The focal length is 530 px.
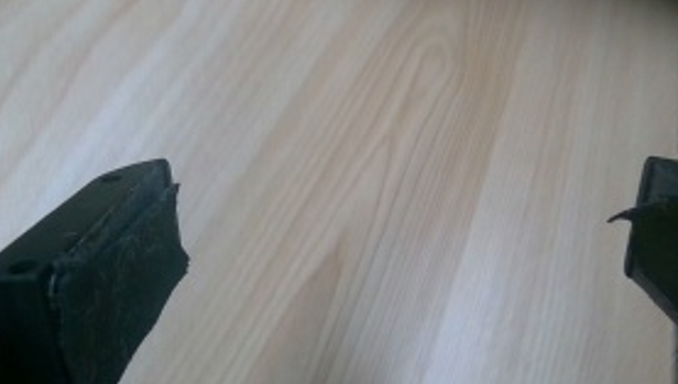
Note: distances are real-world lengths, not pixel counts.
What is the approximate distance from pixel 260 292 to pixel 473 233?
0.247 ft

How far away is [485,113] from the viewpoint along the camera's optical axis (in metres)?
0.208

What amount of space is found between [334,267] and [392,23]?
0.114m

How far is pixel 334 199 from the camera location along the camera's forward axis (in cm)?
17.7

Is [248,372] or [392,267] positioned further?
[392,267]

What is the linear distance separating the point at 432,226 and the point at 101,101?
0.383ft

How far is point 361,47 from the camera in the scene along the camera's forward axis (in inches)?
8.40

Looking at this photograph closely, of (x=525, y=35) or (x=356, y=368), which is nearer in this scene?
(x=356, y=368)

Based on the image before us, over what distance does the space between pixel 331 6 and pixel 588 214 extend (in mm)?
132

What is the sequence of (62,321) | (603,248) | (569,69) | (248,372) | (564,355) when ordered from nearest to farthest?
(62,321) < (248,372) < (564,355) < (603,248) < (569,69)

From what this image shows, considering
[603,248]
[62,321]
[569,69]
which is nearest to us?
[62,321]

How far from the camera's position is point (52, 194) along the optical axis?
0.160 metres

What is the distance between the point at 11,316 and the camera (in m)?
0.065

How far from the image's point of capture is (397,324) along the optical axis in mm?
162

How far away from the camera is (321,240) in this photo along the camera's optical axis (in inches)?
6.65

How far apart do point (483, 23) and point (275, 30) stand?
0.093 m

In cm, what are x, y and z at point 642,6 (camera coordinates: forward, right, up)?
(26.6, 15.8, 9.7)

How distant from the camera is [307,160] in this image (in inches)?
7.19

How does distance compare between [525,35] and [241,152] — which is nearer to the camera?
[241,152]

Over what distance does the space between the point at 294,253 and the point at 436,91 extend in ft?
0.295

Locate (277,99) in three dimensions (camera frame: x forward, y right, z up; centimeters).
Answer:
(19.3, -2.2, 3.3)

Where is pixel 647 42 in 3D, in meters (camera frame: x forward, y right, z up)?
(0.252, 0.152, 0.074)

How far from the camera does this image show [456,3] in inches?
9.31
